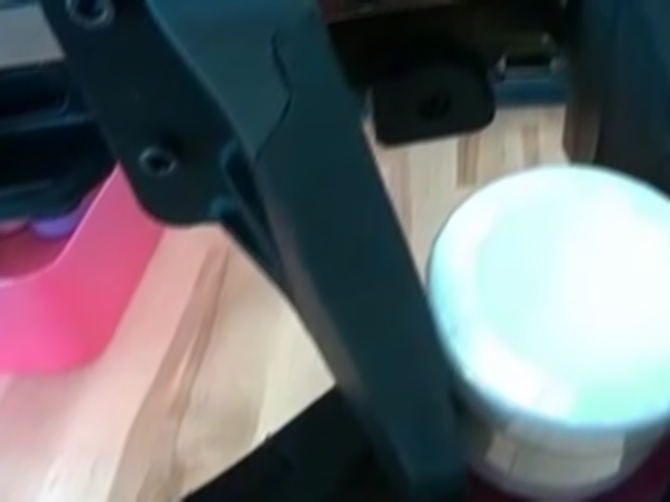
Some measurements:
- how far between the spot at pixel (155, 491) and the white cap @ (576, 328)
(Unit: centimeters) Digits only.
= 30.1
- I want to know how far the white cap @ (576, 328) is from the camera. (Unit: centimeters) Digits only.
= 6.0
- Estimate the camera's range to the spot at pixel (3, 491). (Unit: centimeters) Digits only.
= 34.6
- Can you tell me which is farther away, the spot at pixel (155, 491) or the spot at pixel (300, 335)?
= spot at pixel (300, 335)
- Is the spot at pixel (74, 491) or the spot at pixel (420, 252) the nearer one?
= spot at pixel (74, 491)
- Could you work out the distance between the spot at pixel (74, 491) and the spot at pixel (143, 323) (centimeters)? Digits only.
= 9.9
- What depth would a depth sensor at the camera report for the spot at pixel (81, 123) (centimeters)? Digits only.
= 13.0
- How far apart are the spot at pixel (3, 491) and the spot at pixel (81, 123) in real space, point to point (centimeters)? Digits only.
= 26.8
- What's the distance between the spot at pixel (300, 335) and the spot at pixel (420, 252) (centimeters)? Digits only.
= 8.5
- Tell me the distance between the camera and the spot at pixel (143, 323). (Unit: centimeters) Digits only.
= 41.2
